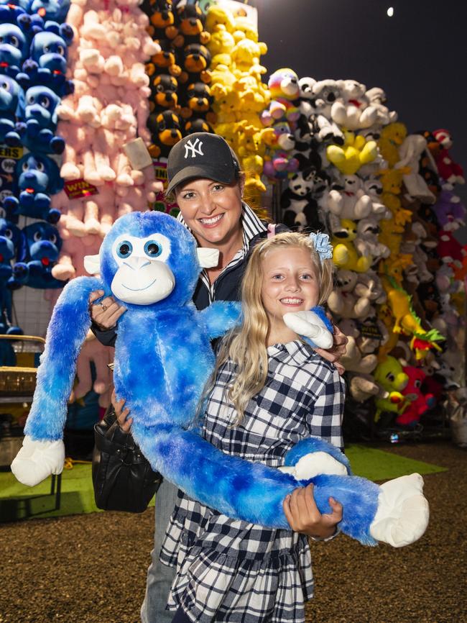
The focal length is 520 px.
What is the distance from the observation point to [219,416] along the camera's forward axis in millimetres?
1012

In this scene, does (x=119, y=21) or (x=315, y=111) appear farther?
(x=315, y=111)

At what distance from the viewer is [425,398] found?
4395mm

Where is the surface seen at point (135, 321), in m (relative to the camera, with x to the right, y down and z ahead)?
(-0.20, 0.02, 1.06)

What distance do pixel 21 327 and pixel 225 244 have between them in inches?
93.2

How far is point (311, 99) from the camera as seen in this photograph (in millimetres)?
4172

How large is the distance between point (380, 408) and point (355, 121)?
7.53 feet

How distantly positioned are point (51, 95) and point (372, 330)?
2807 millimetres

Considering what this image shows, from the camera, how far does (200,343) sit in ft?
3.43

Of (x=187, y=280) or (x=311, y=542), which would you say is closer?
(x=187, y=280)

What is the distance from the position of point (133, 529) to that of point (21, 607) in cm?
67

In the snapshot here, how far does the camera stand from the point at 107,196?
313cm

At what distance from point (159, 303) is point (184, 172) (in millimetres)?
397

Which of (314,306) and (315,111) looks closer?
(314,306)

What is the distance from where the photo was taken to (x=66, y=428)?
3264 mm

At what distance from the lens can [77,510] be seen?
2.50 metres

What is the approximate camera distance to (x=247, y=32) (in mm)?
3666

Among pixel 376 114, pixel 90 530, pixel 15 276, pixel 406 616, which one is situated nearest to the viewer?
pixel 406 616

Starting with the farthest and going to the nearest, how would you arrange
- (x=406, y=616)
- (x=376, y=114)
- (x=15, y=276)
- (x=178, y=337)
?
(x=376, y=114), (x=15, y=276), (x=406, y=616), (x=178, y=337)

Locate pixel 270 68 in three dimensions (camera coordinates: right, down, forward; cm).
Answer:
(30, -195, 420)

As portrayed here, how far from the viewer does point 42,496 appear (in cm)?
263

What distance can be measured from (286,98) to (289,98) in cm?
3

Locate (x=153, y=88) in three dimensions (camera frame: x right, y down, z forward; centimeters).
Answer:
(-51, -141, 331)
